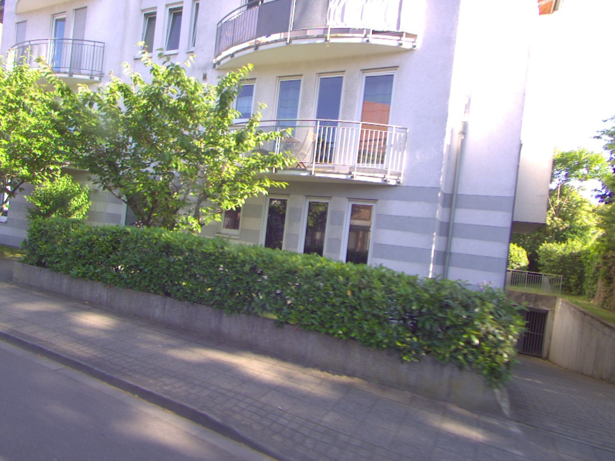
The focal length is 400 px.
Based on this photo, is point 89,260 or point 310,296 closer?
point 310,296

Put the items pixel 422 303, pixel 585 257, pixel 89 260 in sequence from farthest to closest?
pixel 585 257 > pixel 89 260 > pixel 422 303

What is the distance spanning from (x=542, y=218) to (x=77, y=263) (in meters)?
12.1

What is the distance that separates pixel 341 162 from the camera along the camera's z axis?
361 inches

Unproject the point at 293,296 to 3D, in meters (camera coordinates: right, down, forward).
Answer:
(-0.17, 0.76, 4.82)

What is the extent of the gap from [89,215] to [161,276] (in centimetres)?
842

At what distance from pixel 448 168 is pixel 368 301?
17.9 ft

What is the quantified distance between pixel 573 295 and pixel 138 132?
22720mm

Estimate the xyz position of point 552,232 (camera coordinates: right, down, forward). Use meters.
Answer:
(16.66, 0.18, 28.65)

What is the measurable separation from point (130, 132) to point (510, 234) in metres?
7.70

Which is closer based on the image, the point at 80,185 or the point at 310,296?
the point at 310,296

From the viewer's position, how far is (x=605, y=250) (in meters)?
16.1

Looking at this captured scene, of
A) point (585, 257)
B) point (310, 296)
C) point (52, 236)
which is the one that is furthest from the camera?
point (585, 257)

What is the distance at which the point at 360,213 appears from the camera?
9.03 m

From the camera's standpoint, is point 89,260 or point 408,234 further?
point 408,234

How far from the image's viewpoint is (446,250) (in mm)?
8884

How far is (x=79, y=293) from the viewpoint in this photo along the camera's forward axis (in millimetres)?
6331

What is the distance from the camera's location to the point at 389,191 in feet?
28.6

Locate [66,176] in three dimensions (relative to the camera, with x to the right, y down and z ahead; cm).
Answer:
(-801, -173, 1303)

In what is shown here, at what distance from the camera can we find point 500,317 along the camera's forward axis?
14.4 ft

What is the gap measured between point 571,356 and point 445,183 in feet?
35.4

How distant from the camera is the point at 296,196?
377 inches

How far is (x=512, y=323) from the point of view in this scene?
4333mm
